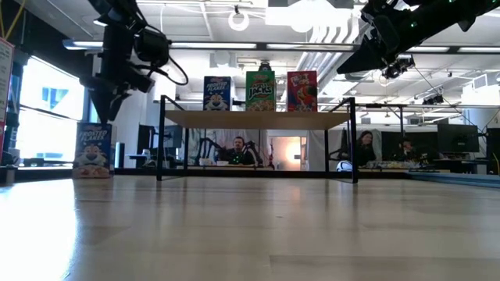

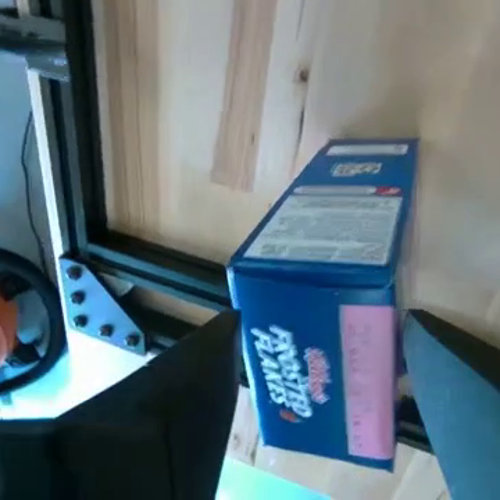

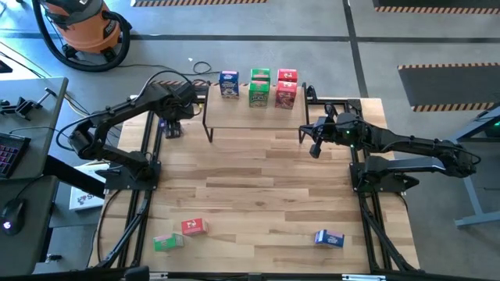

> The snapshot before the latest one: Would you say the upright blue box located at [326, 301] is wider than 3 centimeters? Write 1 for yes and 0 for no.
1
